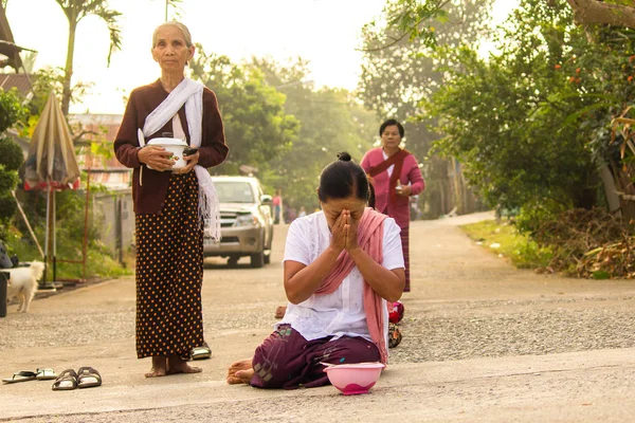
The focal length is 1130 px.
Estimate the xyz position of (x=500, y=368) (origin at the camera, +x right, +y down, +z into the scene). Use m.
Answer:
(0.94, 0.81, 5.82)

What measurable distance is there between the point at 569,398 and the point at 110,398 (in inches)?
92.9

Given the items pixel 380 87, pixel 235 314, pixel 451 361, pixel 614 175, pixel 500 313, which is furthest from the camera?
pixel 380 87

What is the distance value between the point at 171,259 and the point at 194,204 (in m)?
0.35

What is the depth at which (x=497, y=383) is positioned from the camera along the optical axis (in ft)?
17.1

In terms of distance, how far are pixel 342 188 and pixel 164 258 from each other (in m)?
1.62

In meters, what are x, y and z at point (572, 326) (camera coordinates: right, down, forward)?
(1.86, 0.84, 8.29)

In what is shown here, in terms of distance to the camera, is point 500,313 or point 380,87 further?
point 380,87

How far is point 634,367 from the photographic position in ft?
17.7

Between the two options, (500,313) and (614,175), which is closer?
(500,313)

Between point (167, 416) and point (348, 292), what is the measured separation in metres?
1.20

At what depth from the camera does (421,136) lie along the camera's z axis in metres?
61.3

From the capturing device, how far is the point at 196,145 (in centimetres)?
684

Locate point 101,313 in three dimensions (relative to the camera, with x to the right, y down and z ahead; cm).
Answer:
(-241, 114, 1262)

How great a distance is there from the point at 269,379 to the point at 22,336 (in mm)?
5328

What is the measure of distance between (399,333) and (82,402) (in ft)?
7.80

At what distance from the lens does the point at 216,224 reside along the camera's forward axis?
6.80 meters

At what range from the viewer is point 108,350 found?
8891 mm

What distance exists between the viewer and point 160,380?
649cm

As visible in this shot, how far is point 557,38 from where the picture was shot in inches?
679

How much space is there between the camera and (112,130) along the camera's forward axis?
5081 centimetres

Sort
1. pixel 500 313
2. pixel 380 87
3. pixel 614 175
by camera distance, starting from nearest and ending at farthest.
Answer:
pixel 500 313
pixel 614 175
pixel 380 87

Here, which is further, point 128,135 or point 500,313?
point 500,313
